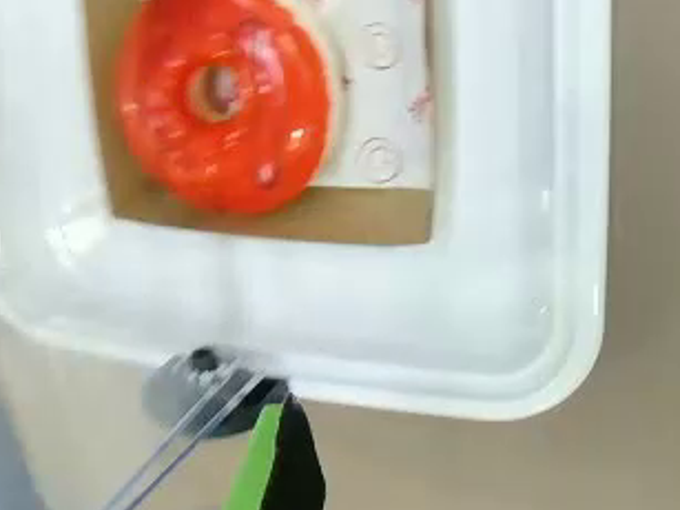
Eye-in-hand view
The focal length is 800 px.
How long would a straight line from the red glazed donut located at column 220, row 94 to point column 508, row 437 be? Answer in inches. 7.5 inches.
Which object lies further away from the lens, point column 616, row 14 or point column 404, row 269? Point column 404, row 269.
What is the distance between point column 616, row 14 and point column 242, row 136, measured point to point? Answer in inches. 5.6 inches.
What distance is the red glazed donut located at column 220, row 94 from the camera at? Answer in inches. 11.5 inches.
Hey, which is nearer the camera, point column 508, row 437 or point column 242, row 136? Point column 242, row 136.
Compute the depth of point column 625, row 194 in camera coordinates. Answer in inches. 11.2 inches.
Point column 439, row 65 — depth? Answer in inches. 11.2 inches.
